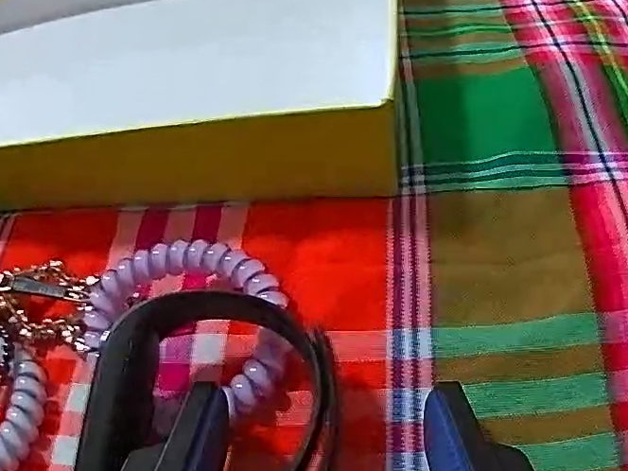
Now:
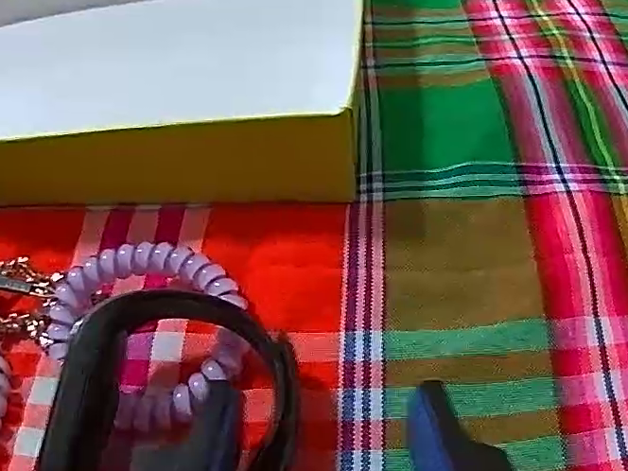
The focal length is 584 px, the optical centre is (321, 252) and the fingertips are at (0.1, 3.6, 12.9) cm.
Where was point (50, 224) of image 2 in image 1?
[84, 226]
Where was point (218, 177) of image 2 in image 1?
[256, 173]
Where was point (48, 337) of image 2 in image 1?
[85, 342]
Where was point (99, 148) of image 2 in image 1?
[131, 147]
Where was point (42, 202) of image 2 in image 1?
[75, 204]
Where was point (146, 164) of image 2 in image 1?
[180, 162]
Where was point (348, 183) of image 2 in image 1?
[390, 176]
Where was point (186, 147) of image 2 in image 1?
[221, 143]
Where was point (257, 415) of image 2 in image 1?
[302, 418]
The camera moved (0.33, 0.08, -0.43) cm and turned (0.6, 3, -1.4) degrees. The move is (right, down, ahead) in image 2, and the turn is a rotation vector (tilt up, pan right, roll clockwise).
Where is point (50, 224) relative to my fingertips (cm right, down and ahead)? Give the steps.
In image 1: (84, 226)
Lens distortion: too large to triangulate
Depth by eye: about 17.6 cm
Right of the camera: about -8.8 cm
Down from the camera: about -0.9 cm
From the fingertips = (right, down, depth) - fingertips = (-8.8, -0.9, 17.6) - (0.1, 3.6, 12.9) = (-8.9, -4.5, 4.7) cm
Between the fingers? no
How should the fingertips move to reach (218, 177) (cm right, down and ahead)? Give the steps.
In image 1: (256, 173)
Lens distortion: small
With the camera's turn undone = (256, 173) rotated by (-0.6, -3, 1.4) degrees = (227, 177)
Disparity in x = 227 - 218 = 9 px, too small to triangulate
Depth by eye: about 16.5 cm
Right of the camera = (x - centre x) * depth / focal length = (218 - 321) * 16.5 / 584 = -2.9 cm
Down from the camera = (y - centre y) * depth / focal length = (177 - 252) * 16.5 / 584 = -2.1 cm
From the fingertips = (right, down, depth) - fingertips = (-2.9, -2.1, 16.5) - (0.1, 3.6, 12.9) = (-3.0, -5.7, 3.6) cm
Between the fingers? no
